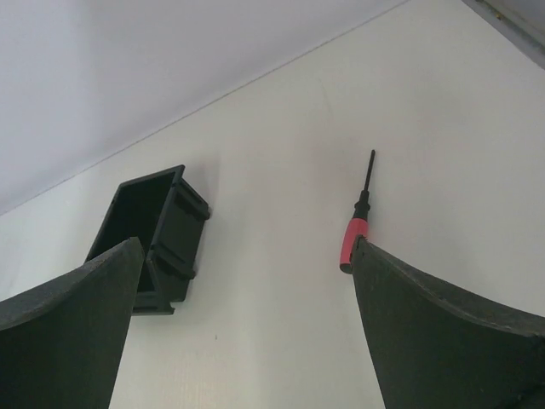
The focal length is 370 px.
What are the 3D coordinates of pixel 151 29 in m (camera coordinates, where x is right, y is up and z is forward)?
(-0.206, 0.296, 0.606)

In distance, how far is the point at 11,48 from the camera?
1.982 ft

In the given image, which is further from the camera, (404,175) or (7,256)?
(7,256)

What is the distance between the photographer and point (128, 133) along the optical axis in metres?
0.752

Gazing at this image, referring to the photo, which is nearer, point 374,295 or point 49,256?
point 374,295

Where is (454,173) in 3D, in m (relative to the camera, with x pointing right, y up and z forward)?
(0.178, 0.031, 0.371)

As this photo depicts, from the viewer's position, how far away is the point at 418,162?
15.67 inches

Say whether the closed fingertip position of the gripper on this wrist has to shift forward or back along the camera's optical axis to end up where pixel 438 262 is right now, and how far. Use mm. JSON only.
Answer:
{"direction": "forward", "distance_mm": 175}

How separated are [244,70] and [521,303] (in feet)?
1.838

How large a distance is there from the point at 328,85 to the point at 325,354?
0.387 meters

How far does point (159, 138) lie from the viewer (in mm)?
695

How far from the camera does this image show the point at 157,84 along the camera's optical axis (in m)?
0.680

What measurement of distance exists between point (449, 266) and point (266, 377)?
0.611ft

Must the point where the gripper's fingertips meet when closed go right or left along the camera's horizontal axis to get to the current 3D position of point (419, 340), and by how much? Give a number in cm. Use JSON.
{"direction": "right", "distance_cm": 4.7}

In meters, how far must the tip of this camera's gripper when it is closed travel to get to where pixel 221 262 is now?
0.293

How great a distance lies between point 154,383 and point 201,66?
52.5 centimetres

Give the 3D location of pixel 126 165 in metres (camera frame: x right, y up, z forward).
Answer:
(-0.285, 0.076, 0.699)

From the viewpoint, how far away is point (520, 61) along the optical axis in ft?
1.394

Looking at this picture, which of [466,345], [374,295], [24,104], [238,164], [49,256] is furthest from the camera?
[24,104]

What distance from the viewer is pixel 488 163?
1.188 ft

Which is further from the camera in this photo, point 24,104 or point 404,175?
point 24,104

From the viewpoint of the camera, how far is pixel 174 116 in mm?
732

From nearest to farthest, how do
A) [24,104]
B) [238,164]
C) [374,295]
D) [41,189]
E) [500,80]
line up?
[374,295] < [500,80] < [238,164] < [24,104] < [41,189]

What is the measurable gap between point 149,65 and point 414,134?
0.478 meters

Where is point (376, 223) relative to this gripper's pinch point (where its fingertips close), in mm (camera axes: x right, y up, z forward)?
(114, -2, 225)

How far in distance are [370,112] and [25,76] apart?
0.615m

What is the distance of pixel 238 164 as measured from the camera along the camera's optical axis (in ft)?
1.757
